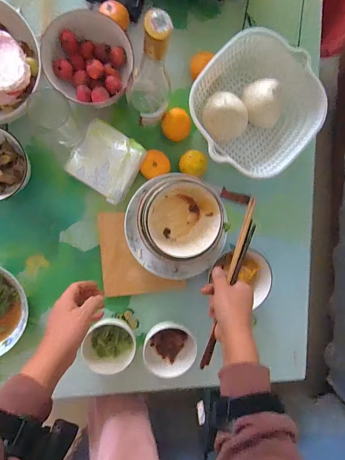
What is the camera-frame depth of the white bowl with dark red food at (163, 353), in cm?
56.5
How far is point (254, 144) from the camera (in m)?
0.49
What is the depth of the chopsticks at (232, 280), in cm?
44.5
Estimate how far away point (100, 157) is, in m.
0.51
